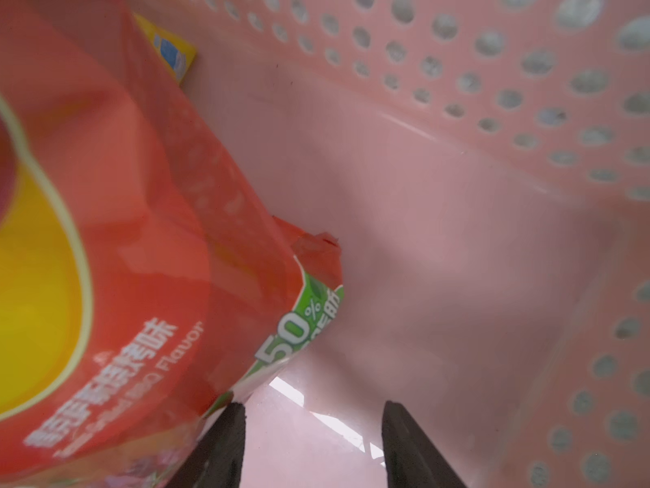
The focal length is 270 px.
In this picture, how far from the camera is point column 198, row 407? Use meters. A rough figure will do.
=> about 0.07 m
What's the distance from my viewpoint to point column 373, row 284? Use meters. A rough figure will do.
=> about 0.13 m
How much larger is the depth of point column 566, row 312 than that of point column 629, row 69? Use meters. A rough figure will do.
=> about 0.04 m
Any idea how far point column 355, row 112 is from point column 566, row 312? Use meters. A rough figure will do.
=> about 0.13 m
